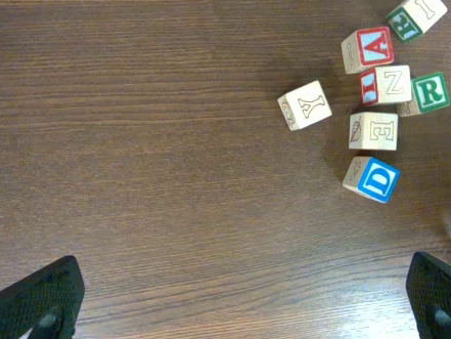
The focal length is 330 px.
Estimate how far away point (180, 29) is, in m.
0.28
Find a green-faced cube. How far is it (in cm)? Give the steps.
Position in the image: (432, 99)
Edges: (416, 78), (426, 112)
Apparent size = sqrt((426 - 416)^2 + (112 - 78)^2) = 35 px
Actual size ≈ 3.0 cm
Distance from the camera = focal length * actual size / apparent size = 330 * 3.0 / 35 = 28.3 cm
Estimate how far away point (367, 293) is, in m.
0.31
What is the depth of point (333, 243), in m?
0.30
